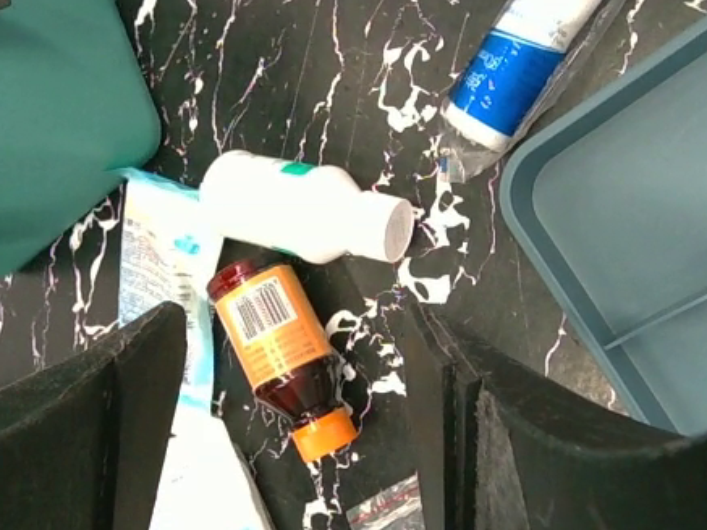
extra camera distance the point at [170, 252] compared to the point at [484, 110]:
98mm.
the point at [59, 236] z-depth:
432mm.
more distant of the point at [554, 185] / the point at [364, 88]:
The point at [364, 88].
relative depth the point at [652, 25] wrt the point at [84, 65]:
-93mm.
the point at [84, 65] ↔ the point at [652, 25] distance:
275mm.
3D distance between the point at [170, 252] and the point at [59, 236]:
139mm.
